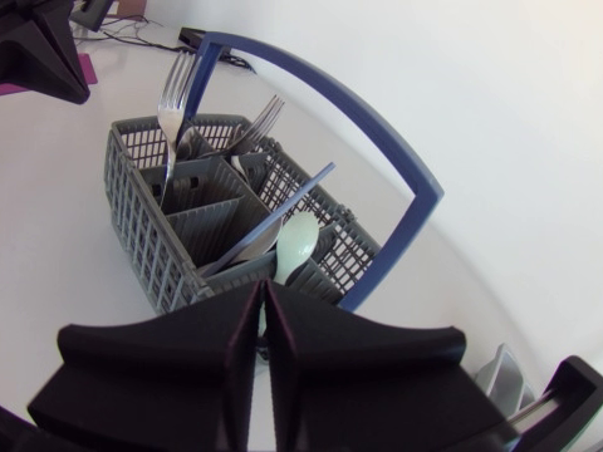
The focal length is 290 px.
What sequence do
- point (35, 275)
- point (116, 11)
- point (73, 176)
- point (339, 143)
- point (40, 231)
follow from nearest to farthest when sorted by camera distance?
1. point (35, 275)
2. point (40, 231)
3. point (73, 176)
4. point (339, 143)
5. point (116, 11)

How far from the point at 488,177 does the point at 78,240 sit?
0.724 meters

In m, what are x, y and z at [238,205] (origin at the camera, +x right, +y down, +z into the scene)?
(-0.047, -0.015, 0.210)

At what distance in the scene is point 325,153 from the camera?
0.628 meters

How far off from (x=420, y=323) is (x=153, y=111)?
0.568 meters

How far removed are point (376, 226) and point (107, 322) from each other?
17.26 inches

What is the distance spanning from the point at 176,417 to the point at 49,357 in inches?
8.66

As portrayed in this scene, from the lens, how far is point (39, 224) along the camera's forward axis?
0.203 m

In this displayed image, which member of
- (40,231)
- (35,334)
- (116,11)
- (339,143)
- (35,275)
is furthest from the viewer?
(116,11)

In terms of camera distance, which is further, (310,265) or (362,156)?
(362,156)

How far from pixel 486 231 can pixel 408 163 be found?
1.904ft

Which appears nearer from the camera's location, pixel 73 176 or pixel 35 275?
pixel 35 275

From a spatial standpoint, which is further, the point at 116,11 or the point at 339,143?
the point at 116,11

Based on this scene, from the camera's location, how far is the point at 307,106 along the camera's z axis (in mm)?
796

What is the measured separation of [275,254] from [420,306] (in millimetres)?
313

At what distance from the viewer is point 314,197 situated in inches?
10.08

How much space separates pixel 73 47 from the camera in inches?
4.62

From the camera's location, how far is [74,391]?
1.19 inches

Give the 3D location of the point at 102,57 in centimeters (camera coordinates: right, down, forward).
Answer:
(-51.7, -45.2, 52.3)

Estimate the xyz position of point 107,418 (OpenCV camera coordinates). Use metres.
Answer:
(-0.027, 0.030, 0.028)

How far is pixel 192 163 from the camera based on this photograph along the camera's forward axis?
0.699ft

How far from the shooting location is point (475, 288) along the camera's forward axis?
1.769 ft

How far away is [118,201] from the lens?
197mm
